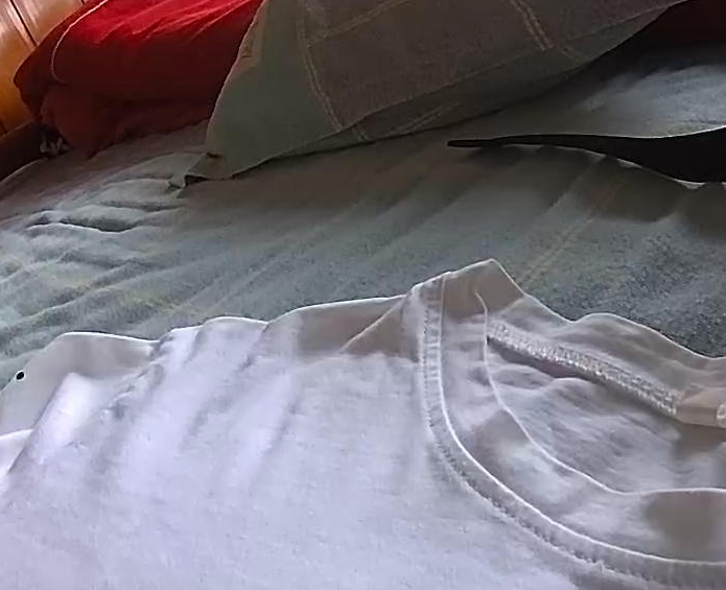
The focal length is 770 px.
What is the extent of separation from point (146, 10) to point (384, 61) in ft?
1.92

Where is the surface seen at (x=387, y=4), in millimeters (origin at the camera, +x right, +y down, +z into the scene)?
(13, -191, 484)

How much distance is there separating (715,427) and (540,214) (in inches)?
6.37

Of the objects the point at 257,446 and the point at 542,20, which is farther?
the point at 542,20

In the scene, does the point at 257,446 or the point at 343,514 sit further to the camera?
the point at 257,446

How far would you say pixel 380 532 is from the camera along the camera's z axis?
0.18 metres

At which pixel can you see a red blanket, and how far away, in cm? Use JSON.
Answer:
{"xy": [149, 25], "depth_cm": 87.4}

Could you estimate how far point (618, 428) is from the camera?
189 mm

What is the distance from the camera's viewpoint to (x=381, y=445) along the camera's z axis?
0.713ft

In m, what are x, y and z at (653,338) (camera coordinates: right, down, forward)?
(0.083, 0.011, 0.212)

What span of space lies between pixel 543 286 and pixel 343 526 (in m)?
0.12

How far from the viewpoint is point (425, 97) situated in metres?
0.48

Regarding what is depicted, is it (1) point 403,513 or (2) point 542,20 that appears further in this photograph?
(2) point 542,20

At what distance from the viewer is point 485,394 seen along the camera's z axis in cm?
22.0

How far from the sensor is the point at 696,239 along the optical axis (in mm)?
258

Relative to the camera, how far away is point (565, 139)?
1.198 ft

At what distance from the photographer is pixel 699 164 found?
29.7 centimetres

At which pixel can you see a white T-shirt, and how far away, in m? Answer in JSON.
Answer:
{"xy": [337, 517], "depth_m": 0.196}

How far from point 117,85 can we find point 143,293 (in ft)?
1.89
